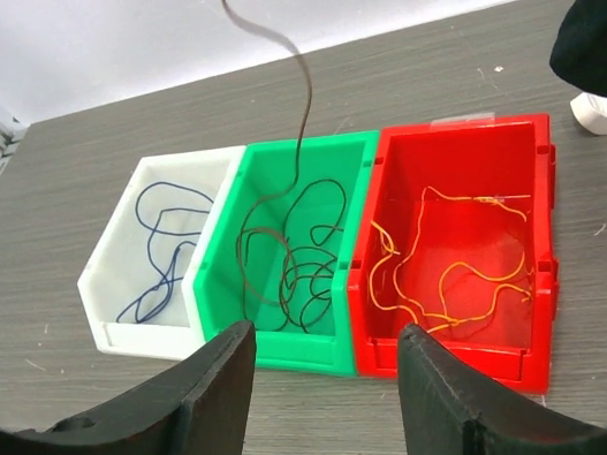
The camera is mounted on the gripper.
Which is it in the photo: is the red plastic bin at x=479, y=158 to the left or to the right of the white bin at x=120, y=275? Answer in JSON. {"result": "right"}
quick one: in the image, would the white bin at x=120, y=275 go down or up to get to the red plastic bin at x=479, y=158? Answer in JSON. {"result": "up"}
